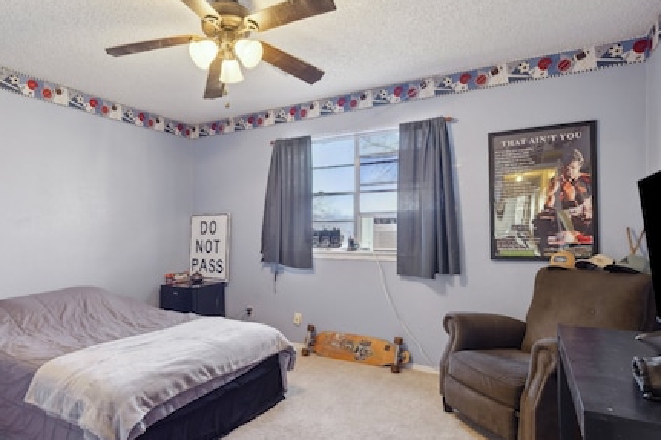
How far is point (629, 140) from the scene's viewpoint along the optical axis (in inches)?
121

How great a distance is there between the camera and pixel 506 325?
289cm

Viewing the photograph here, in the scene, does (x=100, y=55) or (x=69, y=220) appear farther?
(x=69, y=220)

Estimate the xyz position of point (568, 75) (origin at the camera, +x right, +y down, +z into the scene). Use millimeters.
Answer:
(1708, -1045, 3231)

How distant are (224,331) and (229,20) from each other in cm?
185

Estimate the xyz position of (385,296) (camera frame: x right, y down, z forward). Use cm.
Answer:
(48, 70, 375)

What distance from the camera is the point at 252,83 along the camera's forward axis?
3523 millimetres

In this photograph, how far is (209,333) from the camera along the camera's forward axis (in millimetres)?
2568

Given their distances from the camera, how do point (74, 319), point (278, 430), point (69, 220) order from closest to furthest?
point (278, 430) → point (74, 319) → point (69, 220)

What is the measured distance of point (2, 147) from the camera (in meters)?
3.02

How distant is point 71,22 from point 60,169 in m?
1.51

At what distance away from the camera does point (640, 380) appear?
3.89 ft

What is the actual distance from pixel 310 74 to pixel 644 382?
201 centimetres

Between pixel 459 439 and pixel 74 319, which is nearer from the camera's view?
pixel 459 439

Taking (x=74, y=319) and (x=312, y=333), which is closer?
(x=74, y=319)

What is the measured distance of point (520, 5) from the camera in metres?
2.52

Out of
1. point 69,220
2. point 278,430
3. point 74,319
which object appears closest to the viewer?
point 278,430

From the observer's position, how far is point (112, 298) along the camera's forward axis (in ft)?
10.9

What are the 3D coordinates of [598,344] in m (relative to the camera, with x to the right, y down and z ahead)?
(1.04, 0.49, 1.72)

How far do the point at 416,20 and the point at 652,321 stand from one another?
7.24 feet

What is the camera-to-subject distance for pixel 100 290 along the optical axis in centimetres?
339

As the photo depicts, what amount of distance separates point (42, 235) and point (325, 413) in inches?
109

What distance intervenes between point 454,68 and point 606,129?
1.15 m
